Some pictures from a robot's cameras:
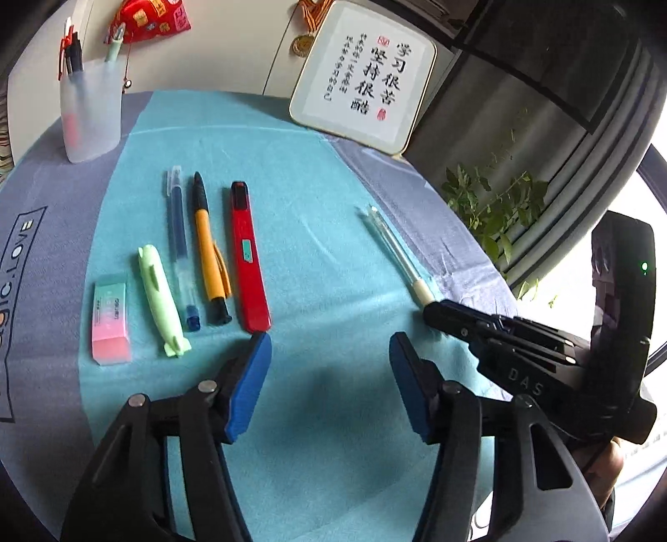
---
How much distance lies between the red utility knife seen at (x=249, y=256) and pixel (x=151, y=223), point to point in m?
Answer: Roughly 0.075 metres.
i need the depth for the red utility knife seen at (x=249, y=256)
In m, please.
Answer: Approximately 0.145 metres.
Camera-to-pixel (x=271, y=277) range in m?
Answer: Pixel (x=271, y=277) sits about 0.150 metres away.
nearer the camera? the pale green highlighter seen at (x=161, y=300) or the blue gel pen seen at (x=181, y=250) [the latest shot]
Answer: That's the pale green highlighter.
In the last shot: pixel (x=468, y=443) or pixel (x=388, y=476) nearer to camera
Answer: pixel (x=468, y=443)
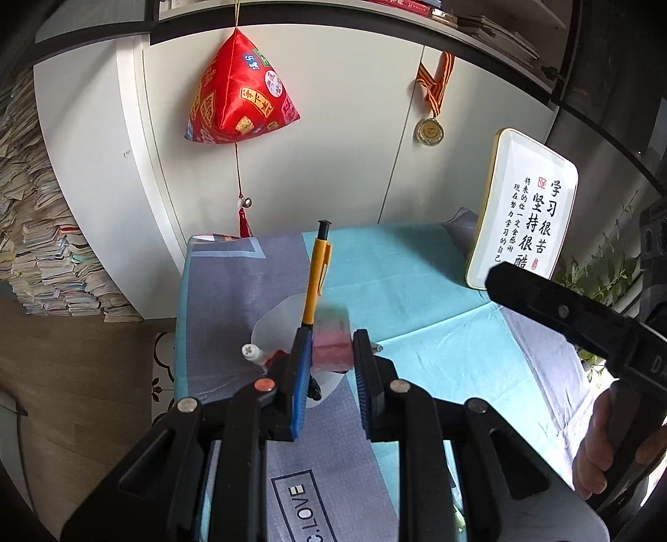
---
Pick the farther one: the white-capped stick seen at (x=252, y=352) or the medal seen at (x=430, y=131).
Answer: I think the medal.
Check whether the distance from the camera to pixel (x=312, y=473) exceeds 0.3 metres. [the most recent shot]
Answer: No.
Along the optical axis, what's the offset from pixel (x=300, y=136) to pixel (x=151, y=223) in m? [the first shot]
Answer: My estimate is -0.153 metres.
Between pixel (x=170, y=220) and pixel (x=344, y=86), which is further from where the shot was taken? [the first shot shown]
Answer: Pixel (x=344, y=86) is further away.
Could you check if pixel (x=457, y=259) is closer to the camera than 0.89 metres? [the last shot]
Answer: Yes.
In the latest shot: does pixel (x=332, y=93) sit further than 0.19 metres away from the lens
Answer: Yes.
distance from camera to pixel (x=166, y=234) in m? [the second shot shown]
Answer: Estimated at 0.494 metres.
